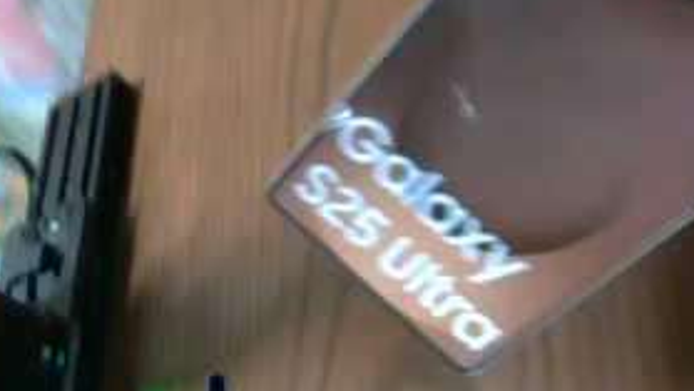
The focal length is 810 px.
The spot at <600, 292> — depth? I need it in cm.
About 29.0 cm.

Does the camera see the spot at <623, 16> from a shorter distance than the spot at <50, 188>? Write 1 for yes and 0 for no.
1

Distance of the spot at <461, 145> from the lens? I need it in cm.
About 20.5 cm.

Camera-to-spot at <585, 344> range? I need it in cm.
About 28.2 cm.

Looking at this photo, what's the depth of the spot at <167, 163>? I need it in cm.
About 46.2 cm.

